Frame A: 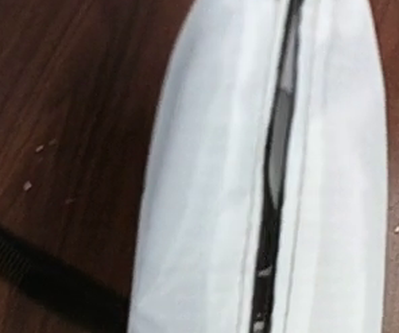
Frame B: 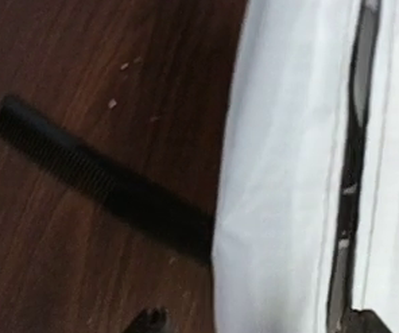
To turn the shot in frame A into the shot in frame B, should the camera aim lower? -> yes
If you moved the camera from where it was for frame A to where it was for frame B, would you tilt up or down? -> down
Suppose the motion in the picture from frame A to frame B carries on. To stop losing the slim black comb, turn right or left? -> right
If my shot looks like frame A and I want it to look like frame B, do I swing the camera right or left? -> left
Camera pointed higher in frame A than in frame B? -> yes
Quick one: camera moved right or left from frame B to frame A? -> right
